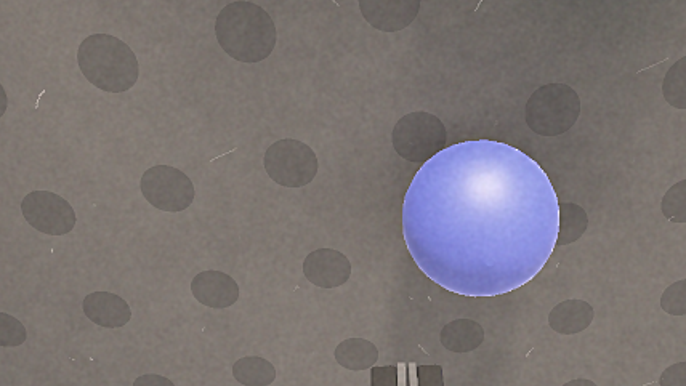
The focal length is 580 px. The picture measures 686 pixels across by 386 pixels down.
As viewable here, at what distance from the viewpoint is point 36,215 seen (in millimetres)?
257

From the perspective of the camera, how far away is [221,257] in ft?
0.854

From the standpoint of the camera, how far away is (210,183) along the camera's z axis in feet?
0.800

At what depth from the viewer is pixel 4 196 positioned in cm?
25.4

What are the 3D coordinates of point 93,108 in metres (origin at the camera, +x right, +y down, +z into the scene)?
(-0.092, -0.031, 0.233)

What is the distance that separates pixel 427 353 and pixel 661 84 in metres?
0.158

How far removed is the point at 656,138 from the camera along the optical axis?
8.62 inches

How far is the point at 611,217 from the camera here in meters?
0.236

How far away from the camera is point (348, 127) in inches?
8.96

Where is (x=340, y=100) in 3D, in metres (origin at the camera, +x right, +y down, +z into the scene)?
(0.000, -0.035, 0.223)

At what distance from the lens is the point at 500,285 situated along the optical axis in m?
0.192
